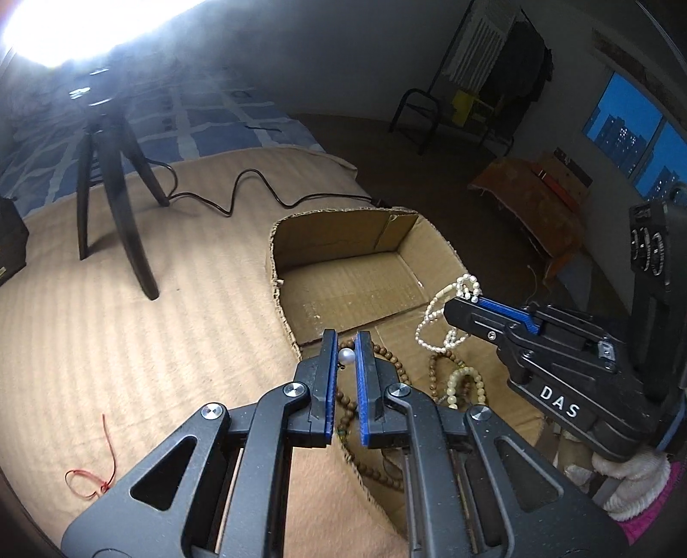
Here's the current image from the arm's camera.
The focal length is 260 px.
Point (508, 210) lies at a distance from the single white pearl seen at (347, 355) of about 153.6 cm.
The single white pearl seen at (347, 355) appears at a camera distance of 11.3 cm.
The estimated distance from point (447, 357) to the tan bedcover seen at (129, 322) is 30.4 cm.
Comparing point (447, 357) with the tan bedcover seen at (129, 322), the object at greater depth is point (447, 357).
